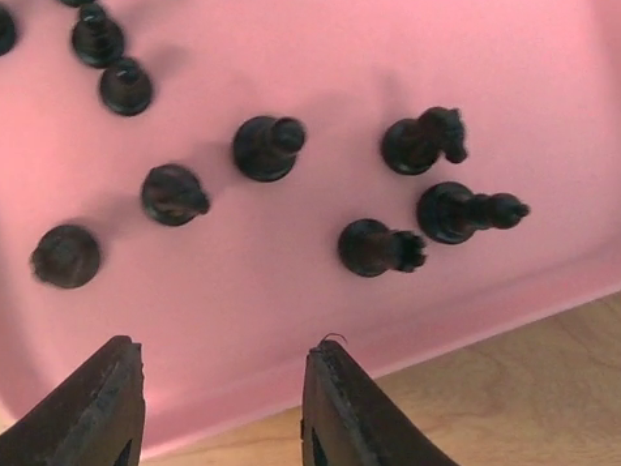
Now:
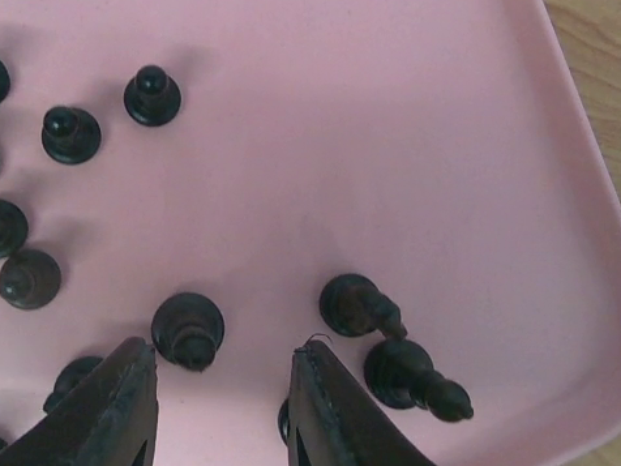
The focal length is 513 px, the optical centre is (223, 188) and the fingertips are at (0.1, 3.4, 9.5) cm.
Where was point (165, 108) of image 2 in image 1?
out of view
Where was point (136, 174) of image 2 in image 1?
[225, 10]
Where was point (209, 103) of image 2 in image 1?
out of view
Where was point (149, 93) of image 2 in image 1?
out of view
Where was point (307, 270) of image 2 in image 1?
[372, 112]
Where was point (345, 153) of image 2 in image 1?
[413, 14]
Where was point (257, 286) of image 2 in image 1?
[327, 121]
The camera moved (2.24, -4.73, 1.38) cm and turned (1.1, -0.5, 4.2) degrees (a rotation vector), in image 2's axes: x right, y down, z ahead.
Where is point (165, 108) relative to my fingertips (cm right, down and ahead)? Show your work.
Same point in image 1: out of view, so can't triangulate
Depth ~ 14.0 cm
Right of the camera = (x - centre x) * depth / focal length = (165 - 223) * 14.0 / 513 = -1.6 cm
Down from the camera = (y - centre y) * depth / focal length = (108 - 188) * 14.0 / 513 = -2.2 cm
From the fingertips = (right, down, depth) - fingertips = (-1.6, -2.2, 14.0) - (0.1, 3.4, 9.5) = (-1.7, -5.6, 4.5) cm
Is that point where the fingertips would close? no
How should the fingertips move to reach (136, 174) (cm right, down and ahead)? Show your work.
Same point in image 1: (225, 10)
Lens distortion: small
Corrected for the turn = (225, 10) rotated by (-1.1, 0.5, -4.2) degrees = (217, 21)
Parallax in y = 21 - 174 = -153 px
Pixels from centre = 21 - 188 = -167 px
Depth = (focal length * move down - pixels from centre * move ahead) / parallax = (513 * (-4.73) - (-167) * 1.38) / (-153) = (-2426.49 - (-230.46)) / (-153) = -2196.03 / (-153) = 14.4 cm
Right of the camera = (x - centre x) * depth / focal length = (136 - 223) * 14.4 / 513 = -2.4 cm
Down from the camera = (y - centre y) * depth / focal length = (174 - 188) * 14.4 / 513 = -0.4 cm
From the fingertips = (right, down, depth) - fingertips = (-2.4, -0.4, 14.4) - (0.1, 3.4, 9.5) = (-2.5, -3.8, 4.9) cm
Is that point where the fingertips would close? no
